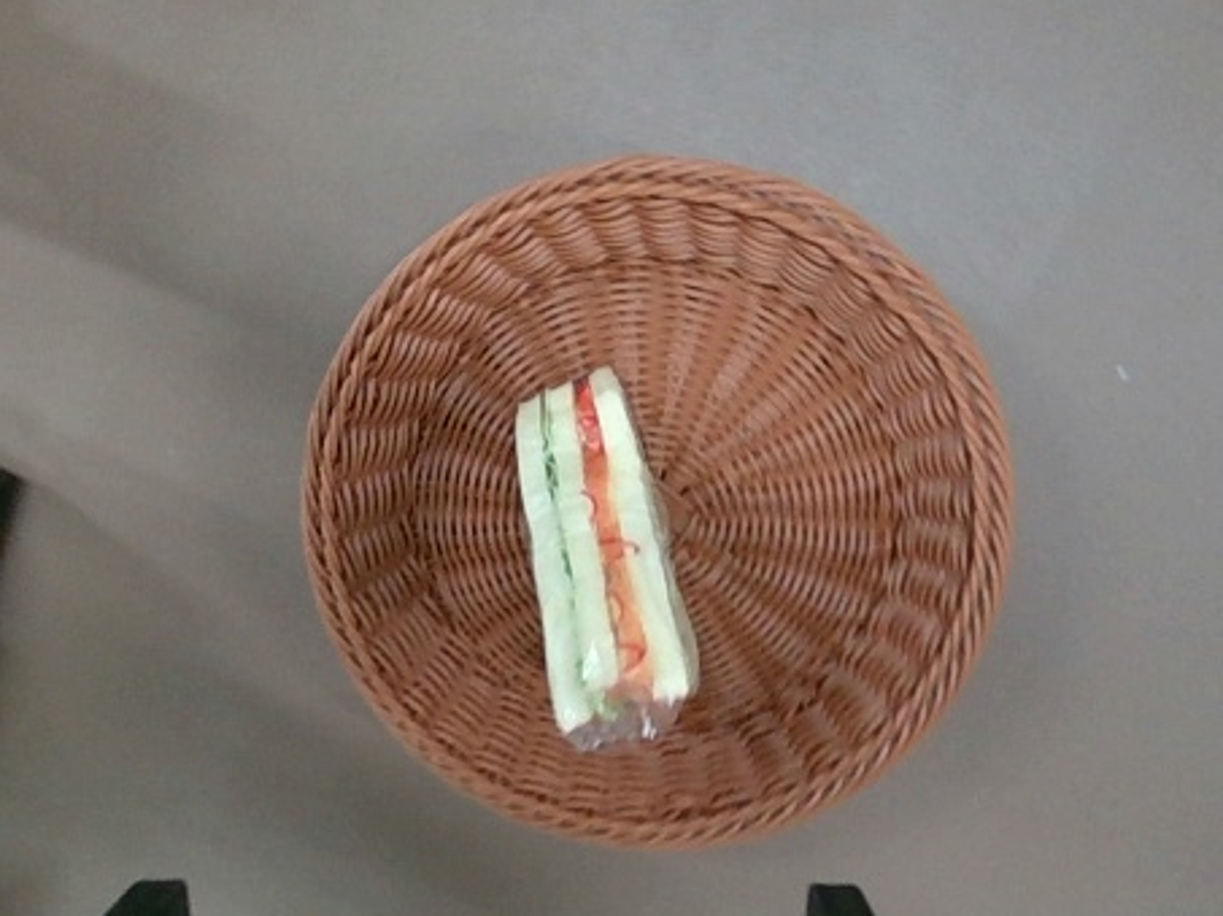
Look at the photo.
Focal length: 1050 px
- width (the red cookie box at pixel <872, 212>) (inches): not in this picture
- basket (x, y): <849, 441>
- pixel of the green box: not found
